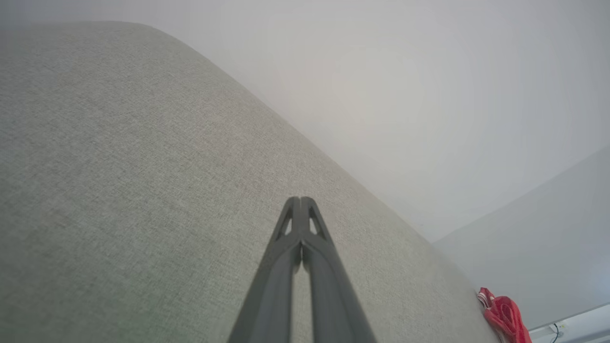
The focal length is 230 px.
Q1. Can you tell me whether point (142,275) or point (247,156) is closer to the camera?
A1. Point (142,275)

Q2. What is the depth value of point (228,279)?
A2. 16.5 cm

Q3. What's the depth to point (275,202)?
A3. 23.3 cm

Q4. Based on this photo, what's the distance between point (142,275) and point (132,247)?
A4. 1.9 cm

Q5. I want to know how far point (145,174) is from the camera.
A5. 17.5 cm

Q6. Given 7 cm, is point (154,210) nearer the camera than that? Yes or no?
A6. No

